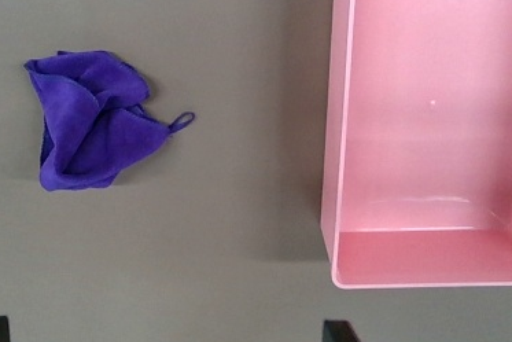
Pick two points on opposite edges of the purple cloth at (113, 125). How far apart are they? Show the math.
True size ≈ 12.4 cm
Edges: (104, 51), (120, 174)
Size in pixels = √((120 - 104)² + (174 - 51)²) = 124 px
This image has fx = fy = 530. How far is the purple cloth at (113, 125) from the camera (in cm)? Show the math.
Depth = focal length · true size / size in pixels = 530 · 12.4 / 124 = 53.0 cm
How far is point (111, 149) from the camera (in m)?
0.52
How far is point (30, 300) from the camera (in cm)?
63.6
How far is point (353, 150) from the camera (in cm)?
58.1
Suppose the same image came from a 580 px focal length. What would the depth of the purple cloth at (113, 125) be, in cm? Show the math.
Depth = focal length · true size / size in pixels = 580 · 12.4 / 124 = 58.0 cm
